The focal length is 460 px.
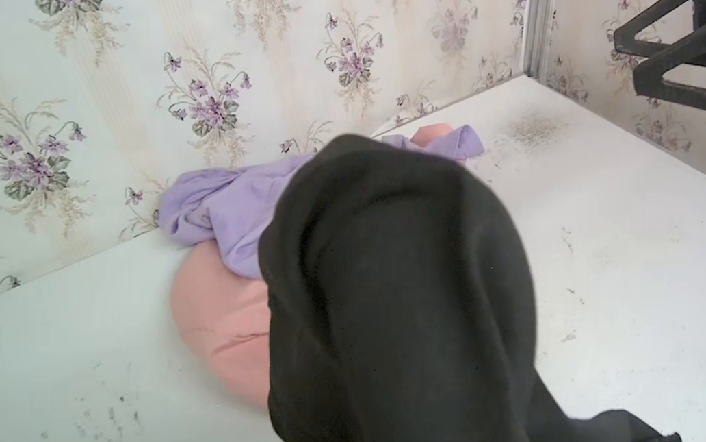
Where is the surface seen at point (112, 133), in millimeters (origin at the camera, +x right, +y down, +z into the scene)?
(-303, -114, 686)

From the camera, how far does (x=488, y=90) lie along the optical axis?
962 mm

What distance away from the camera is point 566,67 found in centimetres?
91.0

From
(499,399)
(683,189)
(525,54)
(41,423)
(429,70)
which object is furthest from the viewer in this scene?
(525,54)

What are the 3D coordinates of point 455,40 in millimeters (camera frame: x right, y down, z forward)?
(203, -334, 860)

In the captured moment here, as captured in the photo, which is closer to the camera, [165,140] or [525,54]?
[165,140]

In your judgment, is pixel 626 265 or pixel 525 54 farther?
pixel 525 54

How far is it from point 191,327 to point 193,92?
33.0 centimetres

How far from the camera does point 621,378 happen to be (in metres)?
0.464

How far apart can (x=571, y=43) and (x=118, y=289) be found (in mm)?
876

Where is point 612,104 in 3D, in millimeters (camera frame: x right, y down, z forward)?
(536, -223, 846)

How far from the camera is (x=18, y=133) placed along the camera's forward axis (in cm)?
64.4

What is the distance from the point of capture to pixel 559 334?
0.512m

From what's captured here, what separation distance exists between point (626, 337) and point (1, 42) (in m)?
0.768

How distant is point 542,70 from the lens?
97.0cm

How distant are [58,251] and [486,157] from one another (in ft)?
2.008

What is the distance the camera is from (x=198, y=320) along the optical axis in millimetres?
519

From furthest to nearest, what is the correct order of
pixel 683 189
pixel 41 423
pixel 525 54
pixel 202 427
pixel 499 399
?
pixel 525 54 → pixel 683 189 → pixel 41 423 → pixel 202 427 → pixel 499 399

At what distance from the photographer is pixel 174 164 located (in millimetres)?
738

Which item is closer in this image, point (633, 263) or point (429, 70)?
point (633, 263)

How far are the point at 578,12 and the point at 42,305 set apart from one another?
0.956 meters

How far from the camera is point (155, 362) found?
0.583m

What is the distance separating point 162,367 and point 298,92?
406 millimetres
